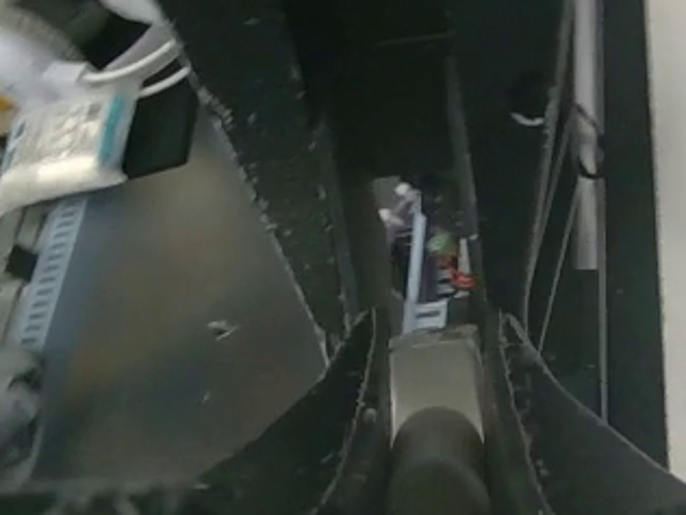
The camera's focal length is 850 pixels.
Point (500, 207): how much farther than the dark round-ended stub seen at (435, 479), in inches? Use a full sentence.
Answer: Depth-wise, point (500, 207) exceeds the dark round-ended stub seen at (435, 479) by 1.3 inches.
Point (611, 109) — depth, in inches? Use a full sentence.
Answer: The camera sees point (611, 109) at a depth of 21.6 inches.
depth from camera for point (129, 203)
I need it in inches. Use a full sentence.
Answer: Along the camera's viewing axis, point (129, 203) is 29.7 inches out.
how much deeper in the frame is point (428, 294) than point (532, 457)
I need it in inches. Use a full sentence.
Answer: Seen from the camera, point (428, 294) lies further off than point (532, 457) by about 18.6 inches.
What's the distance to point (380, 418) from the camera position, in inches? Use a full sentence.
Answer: By my estimate, point (380, 418) is 4.0 inches from the camera.
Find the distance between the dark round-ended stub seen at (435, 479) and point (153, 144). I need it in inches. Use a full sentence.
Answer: The 3D distance between the dark round-ended stub seen at (435, 479) and point (153, 144) comes to 26.2 inches.
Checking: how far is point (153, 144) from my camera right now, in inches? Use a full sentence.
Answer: The camera sees point (153, 144) at a depth of 29.3 inches.
